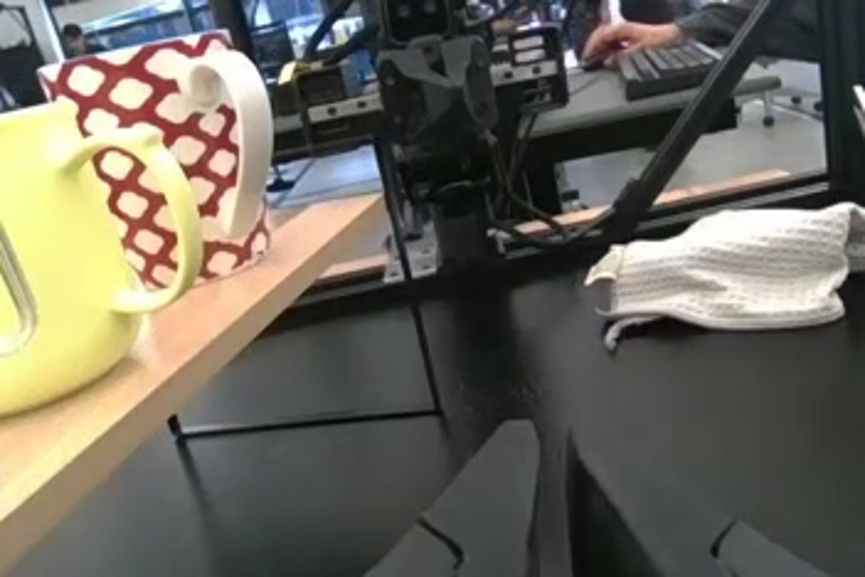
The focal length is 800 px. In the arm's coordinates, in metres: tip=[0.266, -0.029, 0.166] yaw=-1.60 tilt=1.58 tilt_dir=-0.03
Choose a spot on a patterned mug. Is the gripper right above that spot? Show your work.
Patterned mug: pixel (181, 85)
Where the gripper would land: below the picture
Gap right in the picture ≈ -0.129 m
Gap up in the picture ≈ 0.255 m
Picture right, in the arm's axes = (cos(yaw), sin(yaw)) = (cos(-1.60), sin(-1.60)) = (-0.029, -1.000)
Picture up, in the arm's axes = (-sin(yaw), cos(yaw)) = (1.000, -0.029)
Move = gap right × picture right + gap up × picture up = -0.129 × (-0.029, -1.000) + 0.255 × (1.000, -0.029) = (0.259, 0.122) m
New position = tip + move = (0.266, -0.029) + (0.259, 0.122) = (0.525, 0.093) m
Distance to move = √(0.259² + 0.122²) = 0.286 m
Lined up (within 0.02 m)? 0.286 ≥ 0.02, so no
